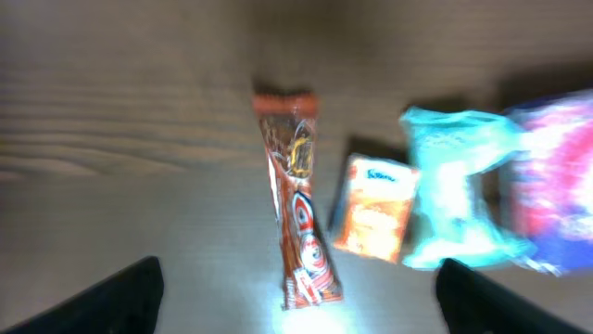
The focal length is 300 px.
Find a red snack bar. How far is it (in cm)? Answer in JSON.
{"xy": [287, 114], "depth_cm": 23.1}
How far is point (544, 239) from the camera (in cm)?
21.1
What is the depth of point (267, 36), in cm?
24.3
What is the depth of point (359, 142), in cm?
25.4
